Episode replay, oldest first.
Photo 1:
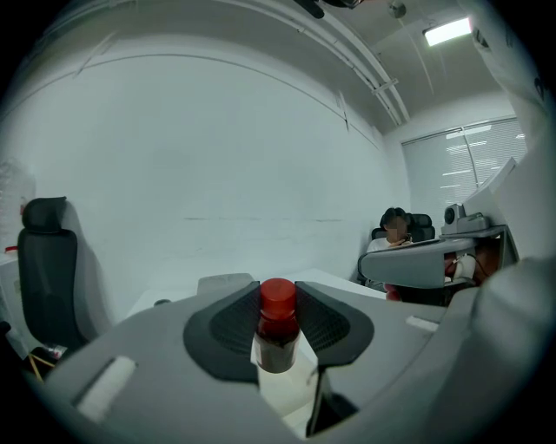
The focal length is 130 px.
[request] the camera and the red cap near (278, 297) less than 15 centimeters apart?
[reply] Yes.
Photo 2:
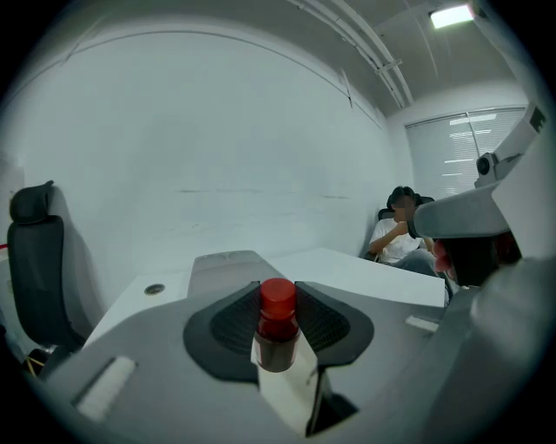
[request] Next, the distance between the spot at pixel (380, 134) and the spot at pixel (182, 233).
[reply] It comes to 227.7 centimeters.
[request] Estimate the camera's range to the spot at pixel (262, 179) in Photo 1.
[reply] The spot at pixel (262, 179) in Photo 1 sits about 65.2 centimeters away.
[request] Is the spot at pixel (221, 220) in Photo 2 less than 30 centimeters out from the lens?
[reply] No.
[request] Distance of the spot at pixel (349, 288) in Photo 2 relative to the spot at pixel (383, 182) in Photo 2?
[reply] Somewhere around 151.6 centimeters.
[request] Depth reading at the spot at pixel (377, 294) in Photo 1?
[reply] The depth is 40.5 centimeters.
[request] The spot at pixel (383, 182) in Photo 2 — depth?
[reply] I'd estimate 124.7 centimeters.
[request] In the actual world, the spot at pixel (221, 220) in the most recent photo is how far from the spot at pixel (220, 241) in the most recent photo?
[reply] Somewhere around 8.3 centimeters.
